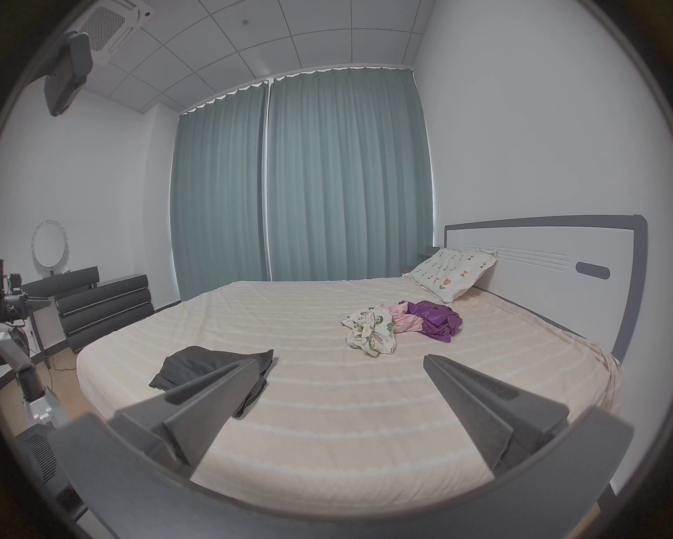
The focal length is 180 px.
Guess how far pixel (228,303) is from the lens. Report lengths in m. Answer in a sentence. The range from the camera to pixel (228,303) is 1.036 meters.
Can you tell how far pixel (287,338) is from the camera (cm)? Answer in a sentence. The estimated depth of pixel (287,338) from the camera is 65.2 centimeters.
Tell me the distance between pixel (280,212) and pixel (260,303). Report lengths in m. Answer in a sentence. Taking depth into account, pixel (280,212) and pixel (260,303) are 1.141 meters apart.
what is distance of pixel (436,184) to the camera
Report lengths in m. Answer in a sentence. Pixel (436,184) sits 1.557 meters from the camera.
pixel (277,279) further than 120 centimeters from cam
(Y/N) Y
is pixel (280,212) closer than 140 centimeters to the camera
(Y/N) N
